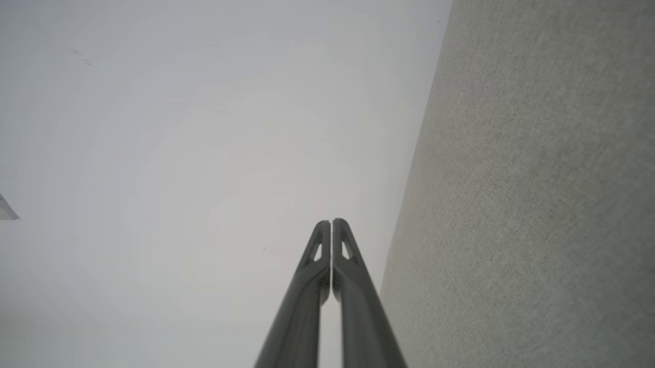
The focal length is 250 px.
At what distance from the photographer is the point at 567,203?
0.442 ft

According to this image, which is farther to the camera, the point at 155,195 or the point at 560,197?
the point at 155,195

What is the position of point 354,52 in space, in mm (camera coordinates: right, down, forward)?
(54, -255, 484)

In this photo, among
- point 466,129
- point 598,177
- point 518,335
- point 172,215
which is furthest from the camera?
point 172,215

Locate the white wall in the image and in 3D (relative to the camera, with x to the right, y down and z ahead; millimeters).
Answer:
(178, 153), at (-314, -65, 529)

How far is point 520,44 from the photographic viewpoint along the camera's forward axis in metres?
0.17

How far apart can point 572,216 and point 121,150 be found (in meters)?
0.69

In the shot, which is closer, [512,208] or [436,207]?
[512,208]

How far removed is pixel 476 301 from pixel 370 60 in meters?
0.45

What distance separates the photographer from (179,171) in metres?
0.55

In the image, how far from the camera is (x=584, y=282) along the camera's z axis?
0.411ft

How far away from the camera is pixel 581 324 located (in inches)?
4.96

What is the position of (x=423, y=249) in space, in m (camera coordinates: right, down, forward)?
(0.124, 0.085, 0.325)

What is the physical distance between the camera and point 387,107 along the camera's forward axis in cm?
52.7

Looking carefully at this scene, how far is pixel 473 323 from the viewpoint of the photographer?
0.21 meters

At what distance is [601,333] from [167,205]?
0.69 m

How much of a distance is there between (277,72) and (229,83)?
9.4cm

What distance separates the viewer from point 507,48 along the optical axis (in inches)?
7.31
